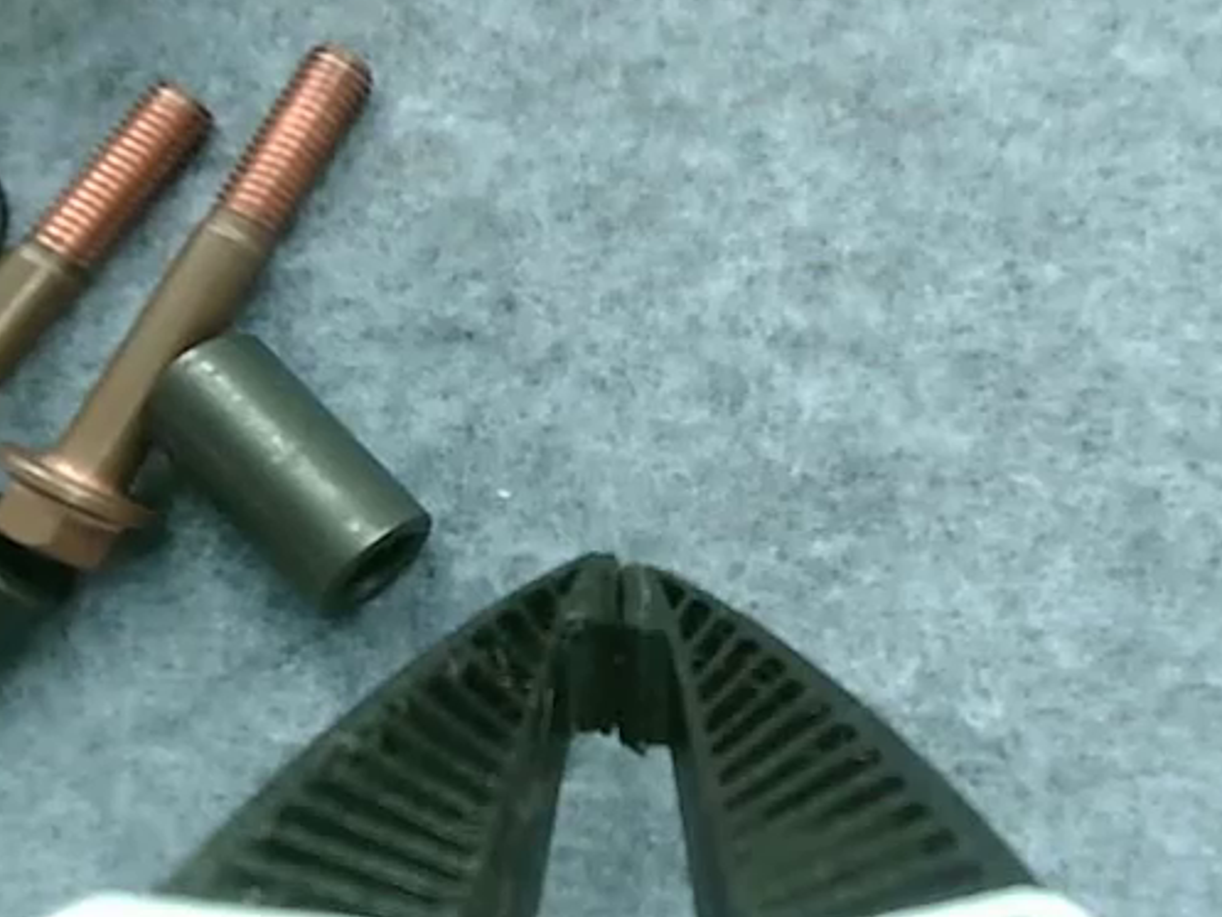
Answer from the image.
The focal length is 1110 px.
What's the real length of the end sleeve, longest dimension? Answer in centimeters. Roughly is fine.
4 cm
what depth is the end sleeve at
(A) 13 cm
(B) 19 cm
(A)
